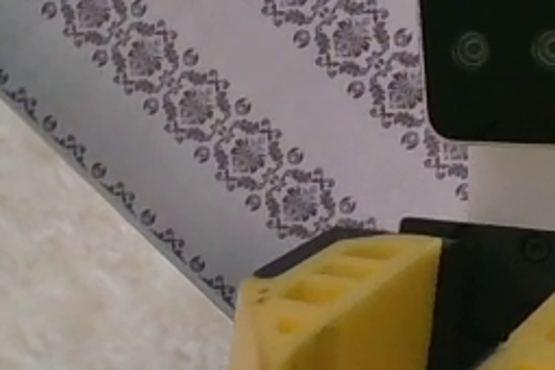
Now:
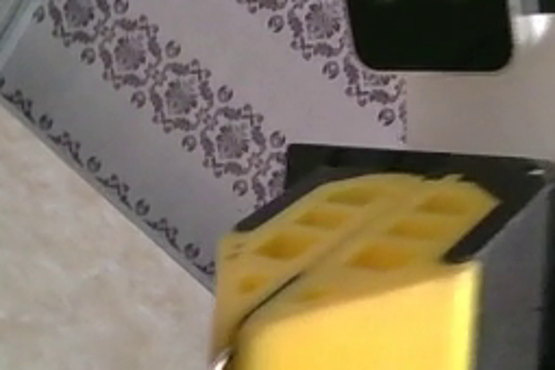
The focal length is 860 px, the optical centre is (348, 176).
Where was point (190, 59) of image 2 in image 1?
[156, 20]
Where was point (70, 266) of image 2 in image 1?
[24, 226]
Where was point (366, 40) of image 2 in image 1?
moved
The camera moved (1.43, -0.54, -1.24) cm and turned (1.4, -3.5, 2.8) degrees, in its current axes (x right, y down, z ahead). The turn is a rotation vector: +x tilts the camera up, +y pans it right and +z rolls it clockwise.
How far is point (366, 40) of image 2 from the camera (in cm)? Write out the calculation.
In image 1: it moved, so can't triangulate
Depth by eye: about 19.6 cm
